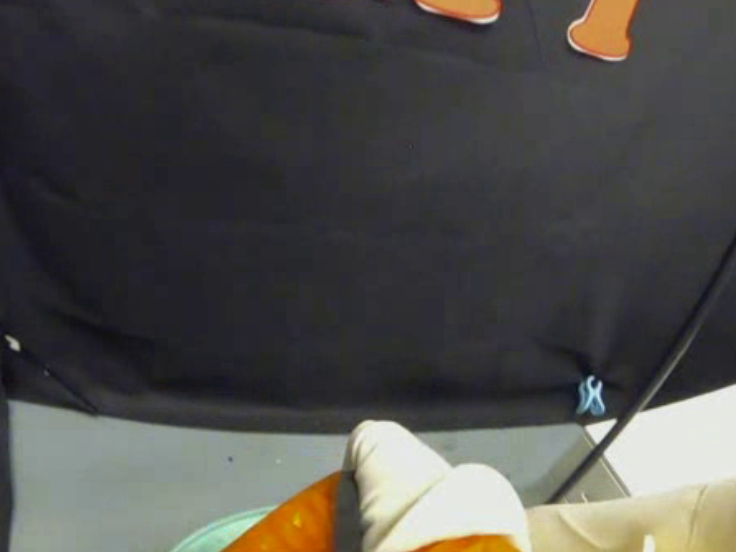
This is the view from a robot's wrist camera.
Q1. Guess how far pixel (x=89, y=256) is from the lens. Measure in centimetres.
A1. 91.5 centimetres.

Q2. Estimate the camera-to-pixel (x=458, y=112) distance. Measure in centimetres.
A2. Approximately 86.8 centimetres.

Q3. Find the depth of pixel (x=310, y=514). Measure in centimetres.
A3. Roughly 10.8 centimetres.

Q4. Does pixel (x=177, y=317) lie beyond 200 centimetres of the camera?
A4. No

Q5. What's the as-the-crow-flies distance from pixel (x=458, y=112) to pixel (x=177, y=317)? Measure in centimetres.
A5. Somewhere around 72.4 centimetres.

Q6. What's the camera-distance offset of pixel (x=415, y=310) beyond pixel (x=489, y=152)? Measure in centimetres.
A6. Pixel (x=415, y=310) is 22.1 centimetres farther back.

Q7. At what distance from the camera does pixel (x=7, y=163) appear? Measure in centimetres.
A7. 75.9 centimetres or so.

